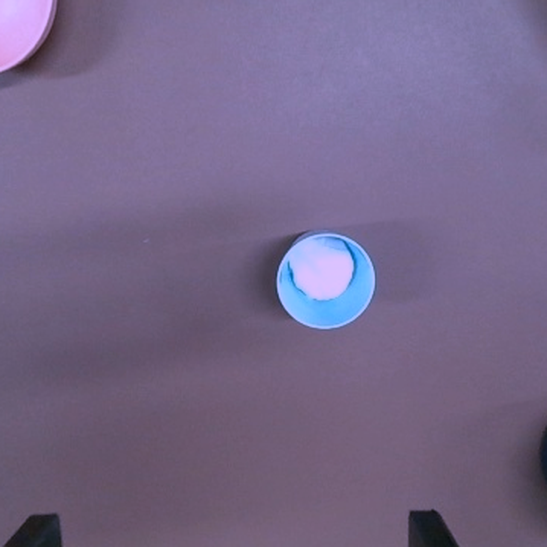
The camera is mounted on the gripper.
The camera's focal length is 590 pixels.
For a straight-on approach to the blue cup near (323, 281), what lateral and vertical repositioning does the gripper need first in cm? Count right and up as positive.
+5.7, +3.8
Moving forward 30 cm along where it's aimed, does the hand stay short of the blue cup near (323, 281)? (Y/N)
Y
